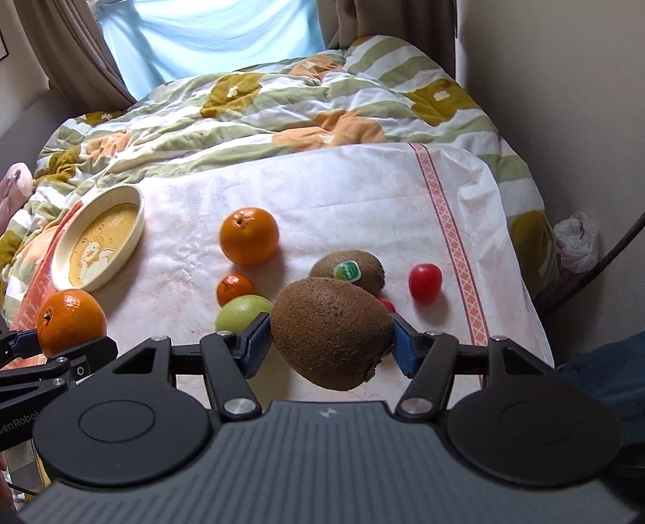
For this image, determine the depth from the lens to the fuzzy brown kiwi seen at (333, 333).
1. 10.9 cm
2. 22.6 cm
1

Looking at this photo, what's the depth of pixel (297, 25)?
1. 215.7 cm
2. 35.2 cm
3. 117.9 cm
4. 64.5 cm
3

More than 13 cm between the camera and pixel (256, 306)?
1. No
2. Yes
2

